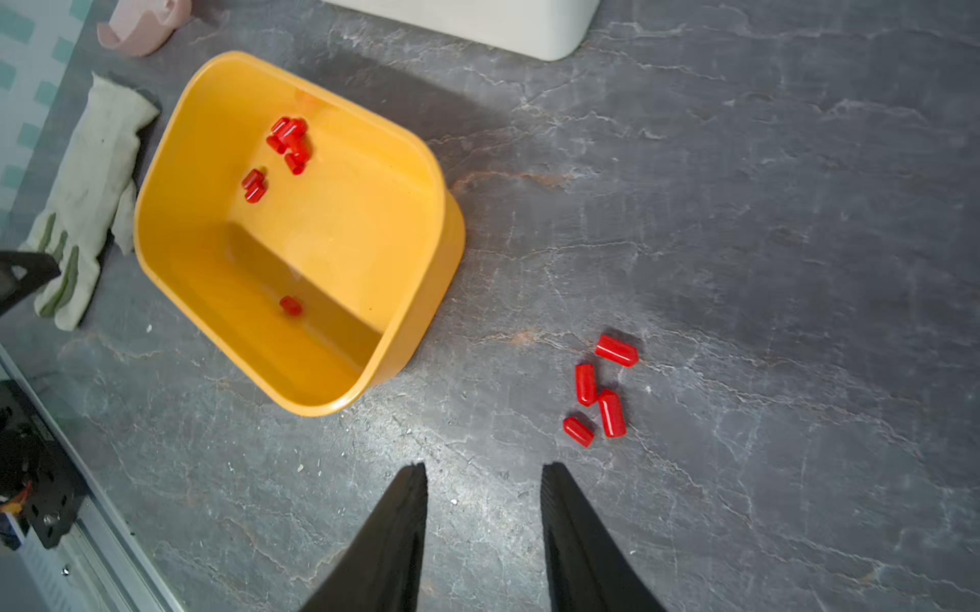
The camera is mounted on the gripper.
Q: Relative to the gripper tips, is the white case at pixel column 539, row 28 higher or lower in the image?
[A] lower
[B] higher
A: [B] higher
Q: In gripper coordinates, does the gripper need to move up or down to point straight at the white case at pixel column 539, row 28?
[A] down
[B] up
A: [B] up
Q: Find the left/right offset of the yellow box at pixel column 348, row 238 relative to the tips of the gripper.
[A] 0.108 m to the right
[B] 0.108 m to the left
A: [B] 0.108 m to the left
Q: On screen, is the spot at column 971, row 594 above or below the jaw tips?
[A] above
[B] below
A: [B] below
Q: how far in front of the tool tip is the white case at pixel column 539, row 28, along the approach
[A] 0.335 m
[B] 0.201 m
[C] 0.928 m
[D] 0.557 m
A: [B] 0.201 m
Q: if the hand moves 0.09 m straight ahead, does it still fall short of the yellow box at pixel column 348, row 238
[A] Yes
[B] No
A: [A] Yes
